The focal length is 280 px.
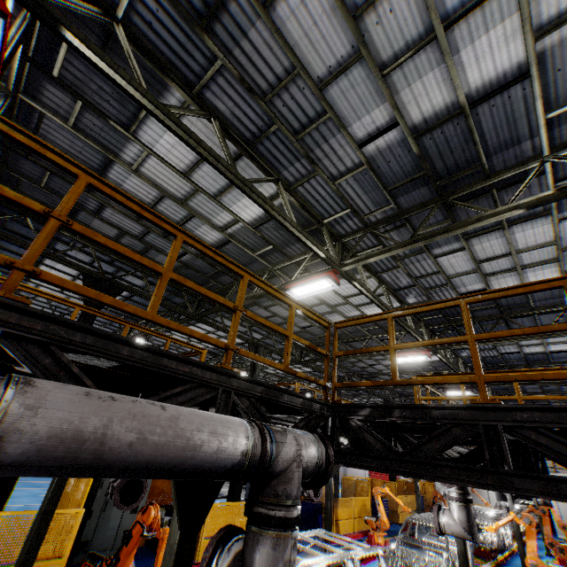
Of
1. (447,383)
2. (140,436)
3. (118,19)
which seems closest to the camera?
(140,436)

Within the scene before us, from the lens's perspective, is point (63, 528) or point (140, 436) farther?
point (63, 528)

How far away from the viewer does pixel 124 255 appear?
2.69 metres

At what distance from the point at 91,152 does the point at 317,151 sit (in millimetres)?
5491

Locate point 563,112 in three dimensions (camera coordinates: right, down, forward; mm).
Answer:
(4941, -3015, 5012)

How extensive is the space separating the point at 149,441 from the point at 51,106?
24.6 ft

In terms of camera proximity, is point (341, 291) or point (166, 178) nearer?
point (166, 178)

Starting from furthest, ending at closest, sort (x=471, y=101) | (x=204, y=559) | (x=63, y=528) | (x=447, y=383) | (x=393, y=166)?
(x=63, y=528) → (x=393, y=166) → (x=471, y=101) → (x=447, y=383) → (x=204, y=559)

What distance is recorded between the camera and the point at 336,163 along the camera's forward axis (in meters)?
6.41

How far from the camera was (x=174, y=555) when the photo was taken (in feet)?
7.55

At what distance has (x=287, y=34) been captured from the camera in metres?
4.51

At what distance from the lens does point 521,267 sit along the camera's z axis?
28.8ft

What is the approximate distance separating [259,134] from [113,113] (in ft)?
10.2

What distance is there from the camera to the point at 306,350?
59.6 ft

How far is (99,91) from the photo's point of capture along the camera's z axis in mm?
5625

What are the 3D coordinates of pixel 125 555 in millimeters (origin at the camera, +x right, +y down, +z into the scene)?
(-2976, 5128, 5336)

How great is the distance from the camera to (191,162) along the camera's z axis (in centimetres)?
684

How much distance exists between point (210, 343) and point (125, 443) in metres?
1.41

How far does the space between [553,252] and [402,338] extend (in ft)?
23.1

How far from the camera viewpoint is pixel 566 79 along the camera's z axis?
4.59 m

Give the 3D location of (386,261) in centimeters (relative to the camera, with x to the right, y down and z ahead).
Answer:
(341, -72, 937)

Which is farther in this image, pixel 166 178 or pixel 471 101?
pixel 166 178

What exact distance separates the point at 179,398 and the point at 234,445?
724 mm
